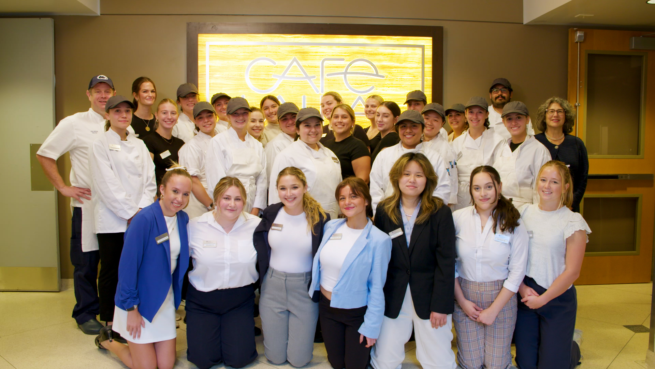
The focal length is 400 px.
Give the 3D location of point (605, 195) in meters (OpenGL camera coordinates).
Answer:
(2.99, -0.12, -4.34)

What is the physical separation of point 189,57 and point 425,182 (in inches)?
112

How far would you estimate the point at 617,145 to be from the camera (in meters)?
4.40

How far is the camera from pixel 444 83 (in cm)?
425

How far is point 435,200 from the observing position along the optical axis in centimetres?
243

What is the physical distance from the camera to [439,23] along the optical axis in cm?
422

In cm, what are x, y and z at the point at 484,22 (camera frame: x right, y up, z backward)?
(165, 170, -425)

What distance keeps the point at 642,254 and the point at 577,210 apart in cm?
191

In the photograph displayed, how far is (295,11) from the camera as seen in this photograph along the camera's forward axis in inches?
162

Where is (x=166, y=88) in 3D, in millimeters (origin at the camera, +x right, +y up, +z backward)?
(-1631, 968, -4090)

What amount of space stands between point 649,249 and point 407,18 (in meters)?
3.63

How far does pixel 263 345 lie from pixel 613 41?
15.2 feet

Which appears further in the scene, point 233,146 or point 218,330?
point 233,146

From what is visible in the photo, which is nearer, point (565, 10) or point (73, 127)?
point (73, 127)

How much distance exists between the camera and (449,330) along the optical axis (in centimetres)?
238

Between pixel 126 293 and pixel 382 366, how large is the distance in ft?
4.96

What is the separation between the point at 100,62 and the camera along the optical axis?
13.3 feet

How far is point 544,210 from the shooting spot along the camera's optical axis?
241 cm

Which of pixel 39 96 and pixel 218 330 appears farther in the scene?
pixel 39 96

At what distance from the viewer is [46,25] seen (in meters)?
3.96

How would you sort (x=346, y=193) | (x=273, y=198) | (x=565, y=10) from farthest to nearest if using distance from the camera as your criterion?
(x=565, y=10) → (x=273, y=198) → (x=346, y=193)

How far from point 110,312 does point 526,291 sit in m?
2.65

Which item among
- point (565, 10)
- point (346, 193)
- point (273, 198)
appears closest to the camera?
point (346, 193)
